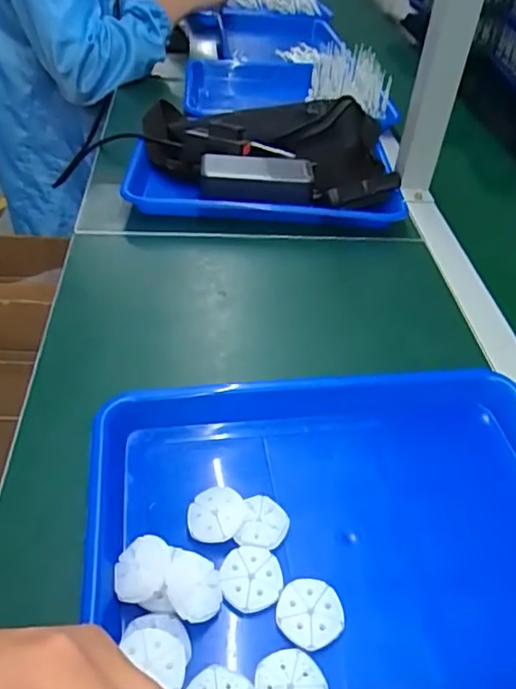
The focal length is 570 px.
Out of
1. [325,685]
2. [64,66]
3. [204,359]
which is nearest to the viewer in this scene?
[325,685]

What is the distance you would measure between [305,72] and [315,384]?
31.51 inches

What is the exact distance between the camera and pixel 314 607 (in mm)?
332

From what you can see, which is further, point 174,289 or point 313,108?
point 313,108

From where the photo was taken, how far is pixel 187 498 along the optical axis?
384mm

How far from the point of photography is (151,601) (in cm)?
32.9

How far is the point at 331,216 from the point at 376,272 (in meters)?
0.09

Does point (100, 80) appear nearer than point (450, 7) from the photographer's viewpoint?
No

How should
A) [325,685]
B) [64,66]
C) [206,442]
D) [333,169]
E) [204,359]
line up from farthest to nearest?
1. [64,66]
2. [333,169]
3. [204,359]
4. [206,442]
5. [325,685]

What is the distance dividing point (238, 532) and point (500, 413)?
0.749ft

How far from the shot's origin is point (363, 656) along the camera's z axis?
323 mm

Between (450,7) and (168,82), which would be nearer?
(450,7)

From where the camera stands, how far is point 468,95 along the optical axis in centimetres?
125.7

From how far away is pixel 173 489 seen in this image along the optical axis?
0.39 meters

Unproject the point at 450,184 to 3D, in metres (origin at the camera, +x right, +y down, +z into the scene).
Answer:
(0.406, -0.338, 1.211)

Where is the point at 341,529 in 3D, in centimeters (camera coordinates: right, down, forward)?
(5.6, 12.4, 38.1)

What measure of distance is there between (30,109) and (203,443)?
0.91 metres

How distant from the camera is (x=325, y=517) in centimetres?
38.7

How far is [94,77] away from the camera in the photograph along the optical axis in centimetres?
94.1

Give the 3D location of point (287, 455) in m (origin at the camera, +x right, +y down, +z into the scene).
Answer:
(0.022, 0.082, 0.424)

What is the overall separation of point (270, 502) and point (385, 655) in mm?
112

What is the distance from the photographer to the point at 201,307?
551 millimetres

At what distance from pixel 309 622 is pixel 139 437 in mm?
180
